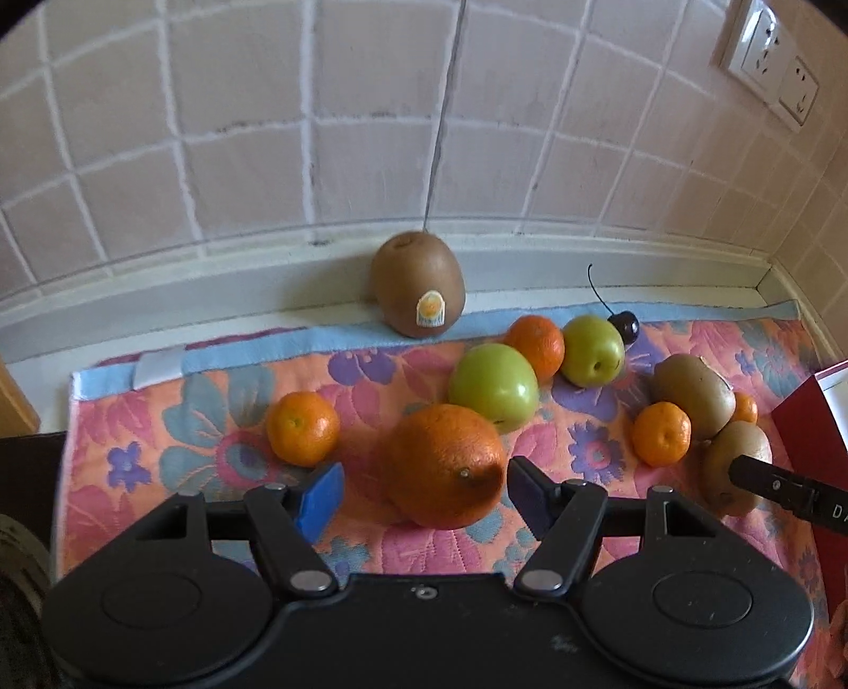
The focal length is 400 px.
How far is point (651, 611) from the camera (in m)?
0.047
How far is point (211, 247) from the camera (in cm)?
22.2
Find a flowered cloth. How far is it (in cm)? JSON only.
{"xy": [142, 445], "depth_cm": 17.5}
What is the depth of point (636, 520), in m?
0.090
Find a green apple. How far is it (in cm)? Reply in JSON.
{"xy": [493, 381], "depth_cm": 19.8}
